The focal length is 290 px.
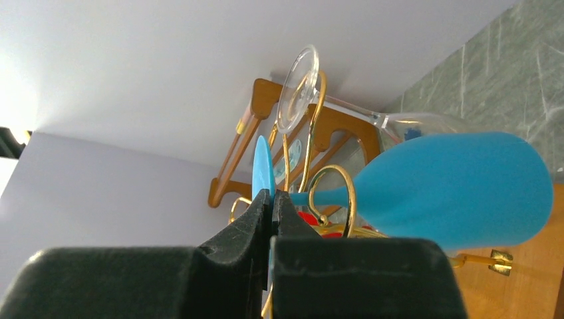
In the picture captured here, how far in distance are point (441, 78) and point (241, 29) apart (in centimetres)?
38.8

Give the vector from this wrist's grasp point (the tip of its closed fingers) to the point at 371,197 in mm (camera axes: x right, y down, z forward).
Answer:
(56, 5, 23)

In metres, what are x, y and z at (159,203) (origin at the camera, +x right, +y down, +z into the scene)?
(-0.423, 0.150, 0.950)

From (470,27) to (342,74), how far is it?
23.5 cm

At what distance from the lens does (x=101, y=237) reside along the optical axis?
851mm

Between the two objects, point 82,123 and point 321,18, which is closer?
point 321,18

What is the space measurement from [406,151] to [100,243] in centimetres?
95.0

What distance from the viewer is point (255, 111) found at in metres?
0.574

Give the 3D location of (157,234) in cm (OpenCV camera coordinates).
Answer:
(-41.3, 24.2, 91.2)

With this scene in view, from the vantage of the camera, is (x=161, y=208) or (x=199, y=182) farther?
(x=199, y=182)

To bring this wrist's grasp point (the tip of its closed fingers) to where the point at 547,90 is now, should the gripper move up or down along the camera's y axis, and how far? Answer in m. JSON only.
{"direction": "up", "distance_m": 0.107}

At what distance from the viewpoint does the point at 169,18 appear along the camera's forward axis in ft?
1.734

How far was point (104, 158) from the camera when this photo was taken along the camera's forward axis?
37.13 inches

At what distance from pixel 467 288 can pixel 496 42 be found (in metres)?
0.375

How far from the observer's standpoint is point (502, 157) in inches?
6.50

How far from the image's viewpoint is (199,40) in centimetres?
57.1

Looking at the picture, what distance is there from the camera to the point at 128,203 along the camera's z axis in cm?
91.6

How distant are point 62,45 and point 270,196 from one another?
0.706m

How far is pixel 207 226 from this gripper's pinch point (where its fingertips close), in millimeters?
901

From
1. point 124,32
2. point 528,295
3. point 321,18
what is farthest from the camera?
point 124,32

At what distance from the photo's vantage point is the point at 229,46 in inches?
22.64

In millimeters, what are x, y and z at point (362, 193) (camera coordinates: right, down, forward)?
(46, 22, 175)

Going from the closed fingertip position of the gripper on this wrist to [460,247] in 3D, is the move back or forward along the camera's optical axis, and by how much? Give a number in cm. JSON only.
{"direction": "forward", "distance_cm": 2.7}

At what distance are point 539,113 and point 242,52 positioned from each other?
497 mm

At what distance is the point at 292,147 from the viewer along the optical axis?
75.0 centimetres

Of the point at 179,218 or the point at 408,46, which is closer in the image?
the point at 408,46

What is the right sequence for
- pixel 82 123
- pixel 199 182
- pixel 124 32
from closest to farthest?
pixel 124 32 → pixel 82 123 → pixel 199 182
